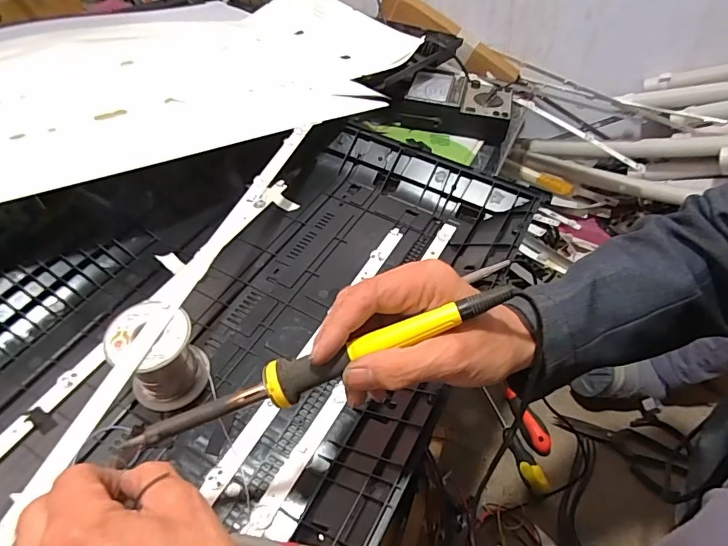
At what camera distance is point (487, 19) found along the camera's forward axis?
87.5 cm

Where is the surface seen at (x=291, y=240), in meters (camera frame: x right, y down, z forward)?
(-0.079, -0.035, 0.519)

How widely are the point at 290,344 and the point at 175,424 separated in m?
0.159

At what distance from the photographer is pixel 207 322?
448mm

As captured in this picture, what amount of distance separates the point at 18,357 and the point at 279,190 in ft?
0.984

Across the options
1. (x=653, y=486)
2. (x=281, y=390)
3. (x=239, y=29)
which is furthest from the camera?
(x=239, y=29)

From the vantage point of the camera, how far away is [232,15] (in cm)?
94.4

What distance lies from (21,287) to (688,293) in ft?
1.807

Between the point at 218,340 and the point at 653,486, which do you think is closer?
the point at 218,340

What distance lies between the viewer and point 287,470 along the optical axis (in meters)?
0.369

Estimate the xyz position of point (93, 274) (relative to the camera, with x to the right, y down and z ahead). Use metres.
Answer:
(-0.267, 0.001, 0.473)

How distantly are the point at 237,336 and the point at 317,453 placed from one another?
0.434 ft

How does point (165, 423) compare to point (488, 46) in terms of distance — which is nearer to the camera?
point (165, 423)

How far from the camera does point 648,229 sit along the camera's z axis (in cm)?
36.0

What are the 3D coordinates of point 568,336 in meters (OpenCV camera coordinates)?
(0.136, 0.042, 0.315)

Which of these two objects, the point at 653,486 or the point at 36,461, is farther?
the point at 653,486

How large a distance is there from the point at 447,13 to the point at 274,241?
0.638 m

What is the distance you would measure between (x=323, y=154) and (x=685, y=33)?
66.7 cm

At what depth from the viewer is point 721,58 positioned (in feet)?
2.573

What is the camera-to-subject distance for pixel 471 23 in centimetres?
87.7

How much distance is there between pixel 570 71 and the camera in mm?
861

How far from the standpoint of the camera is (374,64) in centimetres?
79.7

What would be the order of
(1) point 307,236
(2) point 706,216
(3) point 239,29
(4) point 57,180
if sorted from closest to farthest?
1. (2) point 706,216
2. (4) point 57,180
3. (1) point 307,236
4. (3) point 239,29
